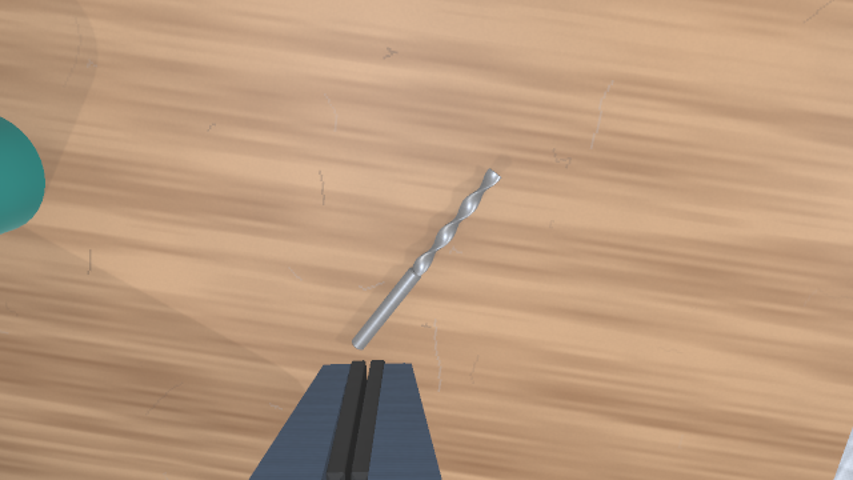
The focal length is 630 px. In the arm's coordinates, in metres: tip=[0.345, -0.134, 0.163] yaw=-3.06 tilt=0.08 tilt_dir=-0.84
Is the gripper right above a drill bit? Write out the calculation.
Drill bit: pixel (421, 264)
Where the gripper would land: (411, 236)
Offset right in the picture ≈ 0.002 m
Offset up in the picture ≈ -0.007 m
Picture right, in the arm's axes = (cos(yaw), sin(yaw)) = (cos(-3.06), sin(-3.06)) = (-0.997, -0.082)
Picture up, in the arm's axes = (-sin(yaw), cos(yaw)) = (0.082, -0.997)
Move = offset right × picture right + offset up × picture up = 0.002 × (-0.997, -0.082) + (-0.007) × (0.082, -0.997) = (-0.003, 0.007) m
Target = tip + move = (0.345, -0.134) + (-0.003, 0.007) = (0.342, -0.127) m
Distance to move = √((-0.003)² + 0.007²) = 0.008 m
Lined up (within 0.02 m)? 0.008 < 0.02, so yes
